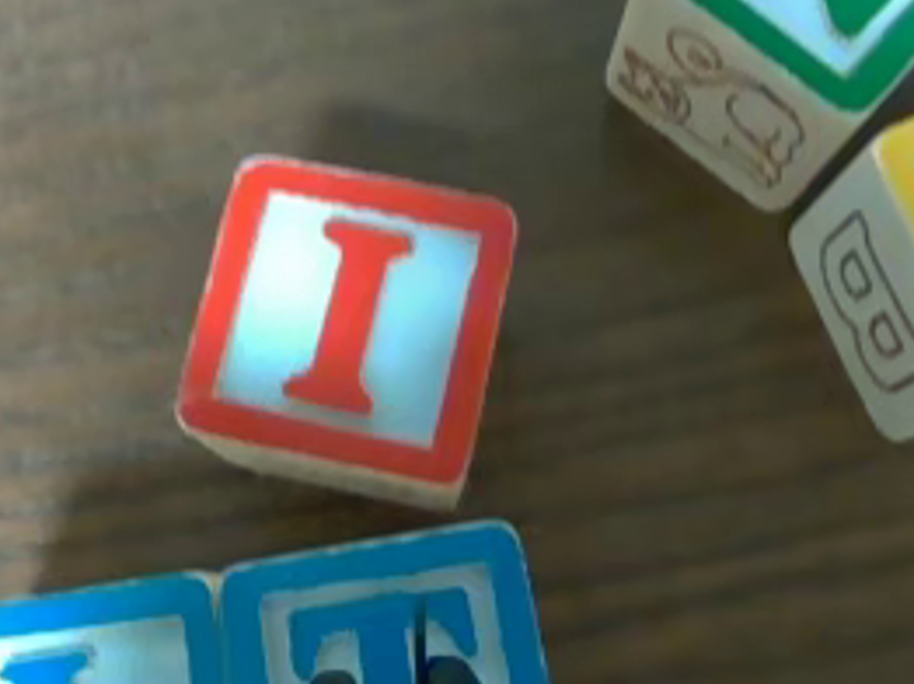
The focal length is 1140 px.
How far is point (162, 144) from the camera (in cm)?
15.3
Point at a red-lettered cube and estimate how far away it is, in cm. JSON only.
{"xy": [361, 270], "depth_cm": 11.7}
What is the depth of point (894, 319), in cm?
12.5
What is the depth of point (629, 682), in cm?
13.5
